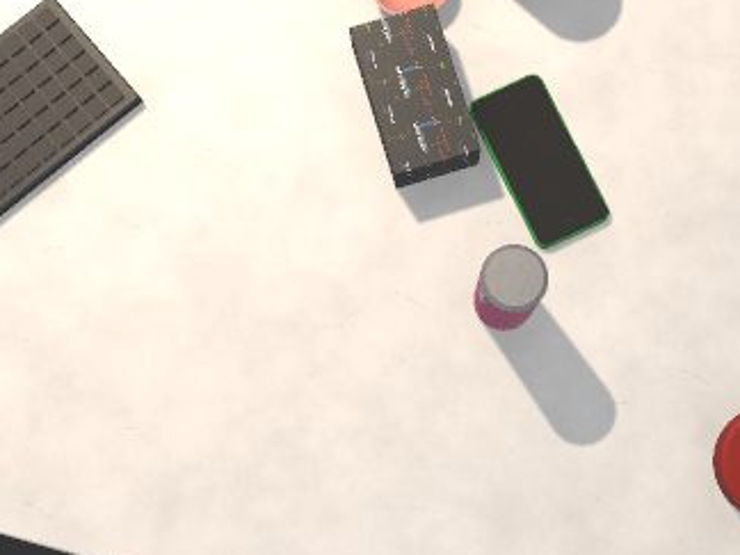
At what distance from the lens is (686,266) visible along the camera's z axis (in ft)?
3.36

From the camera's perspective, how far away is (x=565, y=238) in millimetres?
1025

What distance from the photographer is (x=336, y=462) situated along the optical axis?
3.317 feet

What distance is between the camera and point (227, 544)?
1005 millimetres

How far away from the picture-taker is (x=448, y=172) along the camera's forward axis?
3.418 ft

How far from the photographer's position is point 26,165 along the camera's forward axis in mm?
1049

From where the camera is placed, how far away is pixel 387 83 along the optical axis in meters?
1.01
